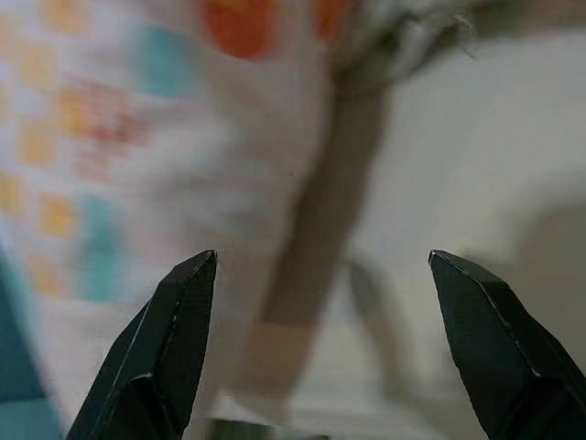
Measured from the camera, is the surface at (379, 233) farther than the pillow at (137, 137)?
Yes.
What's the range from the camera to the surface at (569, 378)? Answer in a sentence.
In camera coordinates, the surface at (569, 378) has a depth of 6.5 cm.
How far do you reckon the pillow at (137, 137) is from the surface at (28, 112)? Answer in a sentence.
The actual distance between the pillow at (137, 137) and the surface at (28, 112) is close to 4.8 cm.
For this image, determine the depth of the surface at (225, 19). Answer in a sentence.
The z-distance from the camera to the surface at (225, 19) is 13.2 cm.
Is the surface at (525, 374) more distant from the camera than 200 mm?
No.
